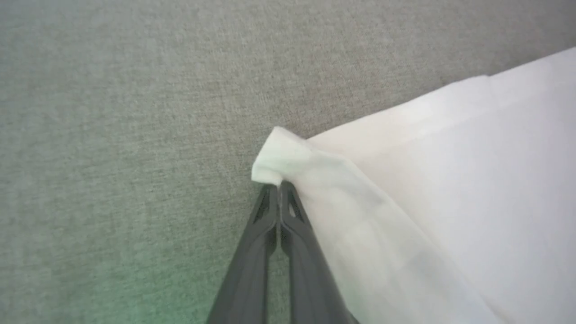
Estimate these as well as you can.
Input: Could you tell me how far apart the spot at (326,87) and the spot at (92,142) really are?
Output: 13 centimeters
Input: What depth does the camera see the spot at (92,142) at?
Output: 11 centimeters
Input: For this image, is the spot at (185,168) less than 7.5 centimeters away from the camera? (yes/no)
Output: no
